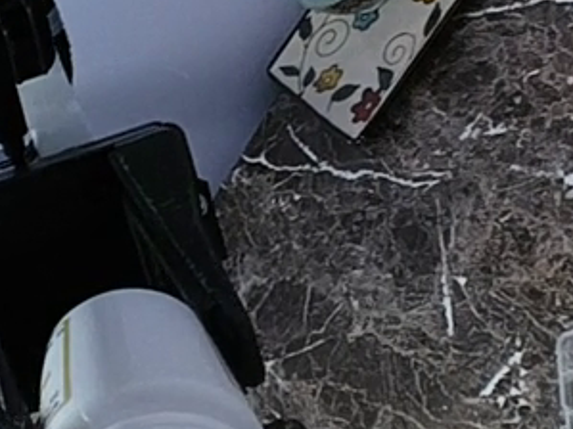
From the lens, the spot at pixel (307, 307) is about 22.9 inches away.
From the lens, the spot at pixel (516, 412) is about 16.0 inches away.
From the lens, the spot at pixel (69, 428) is about 3.1 inches away.
From the lens, the spot at pixel (292, 37) is about 29.4 inches away.
From the lens, the spot at pixel (242, 69) is about 30.3 inches away.
From the lens, the spot at pixel (280, 401) is about 21.7 inches away.
